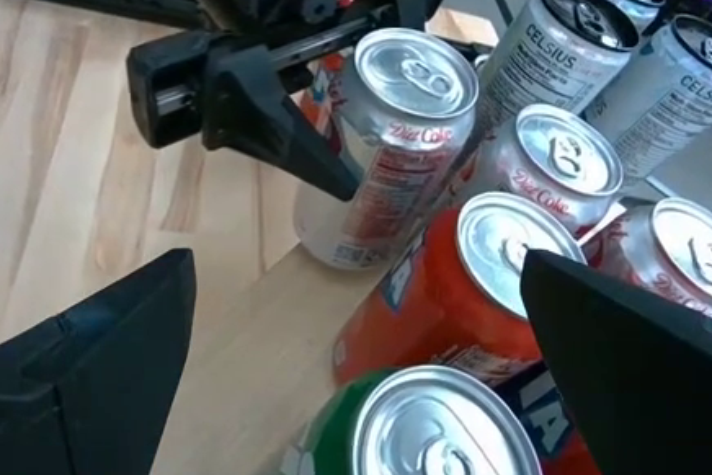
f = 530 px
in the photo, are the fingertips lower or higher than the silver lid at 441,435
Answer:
higher
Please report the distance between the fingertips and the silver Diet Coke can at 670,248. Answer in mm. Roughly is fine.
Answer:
170
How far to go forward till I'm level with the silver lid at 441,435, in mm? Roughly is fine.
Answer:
9
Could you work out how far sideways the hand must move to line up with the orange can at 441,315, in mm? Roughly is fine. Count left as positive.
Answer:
-31
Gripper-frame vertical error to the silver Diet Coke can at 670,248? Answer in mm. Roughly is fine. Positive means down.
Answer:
45
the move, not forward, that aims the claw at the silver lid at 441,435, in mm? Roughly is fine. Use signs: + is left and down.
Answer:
(-20, 52)
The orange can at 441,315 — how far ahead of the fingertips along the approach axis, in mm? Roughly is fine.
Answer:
61
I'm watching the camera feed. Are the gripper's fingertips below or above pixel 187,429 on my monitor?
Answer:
above
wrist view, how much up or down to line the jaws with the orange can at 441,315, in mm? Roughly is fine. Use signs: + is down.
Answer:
52
